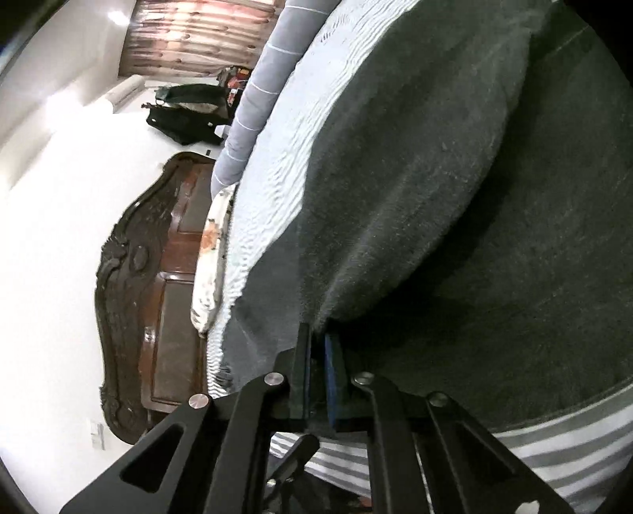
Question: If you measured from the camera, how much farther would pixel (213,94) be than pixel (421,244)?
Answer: about 1.589 metres

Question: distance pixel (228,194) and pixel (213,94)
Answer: about 1.520 metres

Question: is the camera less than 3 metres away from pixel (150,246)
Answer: yes

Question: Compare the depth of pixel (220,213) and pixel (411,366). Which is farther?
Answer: pixel (220,213)

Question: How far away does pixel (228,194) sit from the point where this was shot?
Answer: about 1.053 metres

